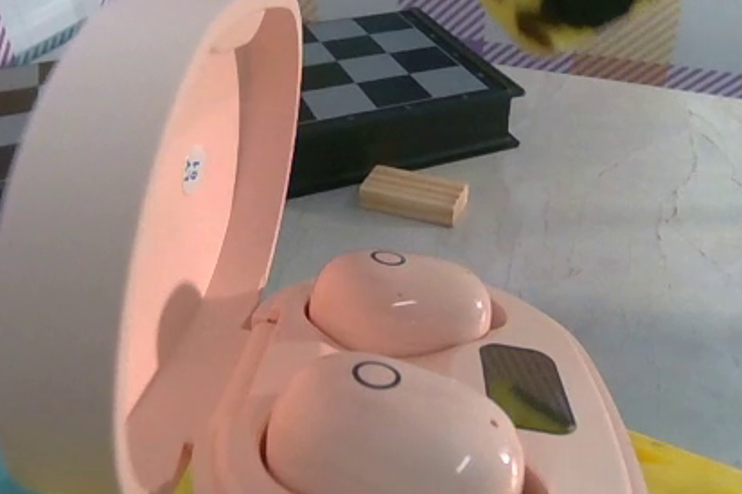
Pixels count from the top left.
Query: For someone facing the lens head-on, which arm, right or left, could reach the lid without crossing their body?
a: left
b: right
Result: b
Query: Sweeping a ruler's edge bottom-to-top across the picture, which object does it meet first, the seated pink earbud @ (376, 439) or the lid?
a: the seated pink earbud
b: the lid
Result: a
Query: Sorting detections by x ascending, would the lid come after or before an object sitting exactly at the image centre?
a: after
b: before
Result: b
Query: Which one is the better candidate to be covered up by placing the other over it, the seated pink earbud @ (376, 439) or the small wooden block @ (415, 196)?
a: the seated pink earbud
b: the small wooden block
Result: a
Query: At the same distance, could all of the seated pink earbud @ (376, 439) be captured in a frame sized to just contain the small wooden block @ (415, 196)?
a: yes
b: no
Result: a
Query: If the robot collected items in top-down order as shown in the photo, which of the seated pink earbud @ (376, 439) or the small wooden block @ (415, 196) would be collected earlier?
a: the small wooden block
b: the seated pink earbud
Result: a
